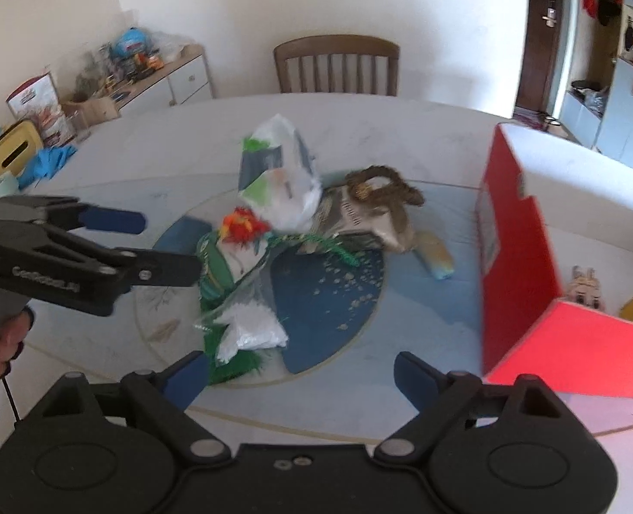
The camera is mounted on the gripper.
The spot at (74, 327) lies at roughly 0.251 metres from the camera.
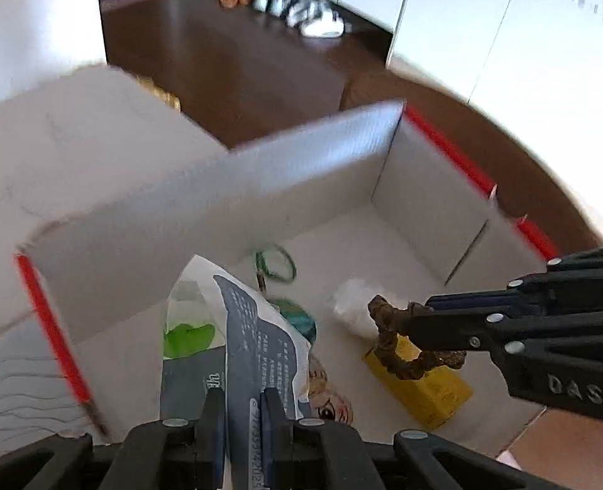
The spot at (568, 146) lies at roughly 1.522 metres from the camera.
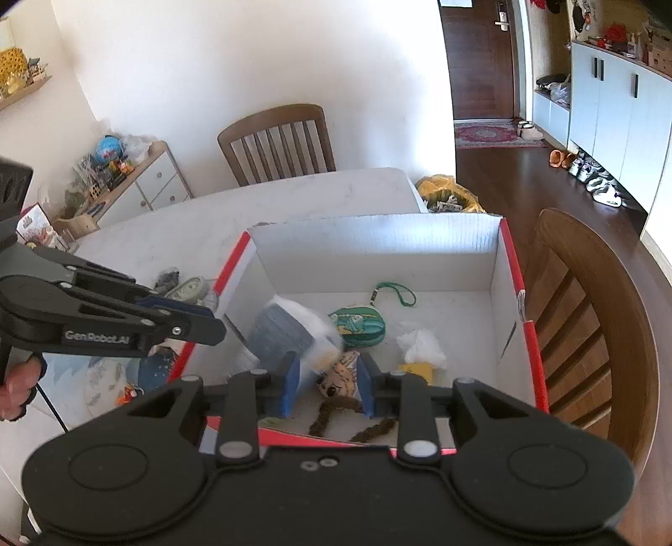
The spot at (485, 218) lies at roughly 0.262 metres from the camera.
